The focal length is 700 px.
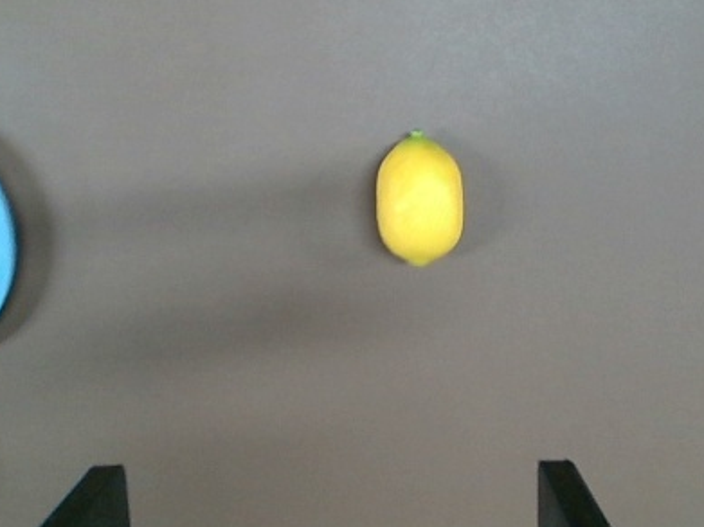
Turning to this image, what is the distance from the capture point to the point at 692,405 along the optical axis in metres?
0.532

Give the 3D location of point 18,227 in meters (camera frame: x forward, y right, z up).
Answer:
(0.532, -0.250, 0.028)

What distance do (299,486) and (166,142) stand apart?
0.287 m

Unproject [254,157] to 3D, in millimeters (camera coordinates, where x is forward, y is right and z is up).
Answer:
(509, -71, 78)

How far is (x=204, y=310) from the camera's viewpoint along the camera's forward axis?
0.538m

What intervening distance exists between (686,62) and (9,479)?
612mm

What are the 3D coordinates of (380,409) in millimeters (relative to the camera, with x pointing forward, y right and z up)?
(548, 23, -112)

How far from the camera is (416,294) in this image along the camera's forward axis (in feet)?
1.723

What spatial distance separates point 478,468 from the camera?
55.5 centimetres

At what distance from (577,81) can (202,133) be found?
272mm

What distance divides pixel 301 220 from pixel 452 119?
133 millimetres

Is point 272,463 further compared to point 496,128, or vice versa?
point 272,463

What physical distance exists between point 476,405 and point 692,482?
0.602 ft

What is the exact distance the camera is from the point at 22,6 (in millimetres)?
493

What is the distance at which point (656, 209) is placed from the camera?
1.637 ft

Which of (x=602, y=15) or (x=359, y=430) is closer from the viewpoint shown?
(x=602, y=15)

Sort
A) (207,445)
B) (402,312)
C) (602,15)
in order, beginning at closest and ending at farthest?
(602,15)
(402,312)
(207,445)

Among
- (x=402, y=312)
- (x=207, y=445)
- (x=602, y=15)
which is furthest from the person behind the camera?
(x=207, y=445)

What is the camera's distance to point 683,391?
530 mm

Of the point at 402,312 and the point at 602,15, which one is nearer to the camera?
the point at 602,15

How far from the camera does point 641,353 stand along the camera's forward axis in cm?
52.5

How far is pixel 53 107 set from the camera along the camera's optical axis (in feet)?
1.670

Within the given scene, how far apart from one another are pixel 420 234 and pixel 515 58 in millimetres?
146
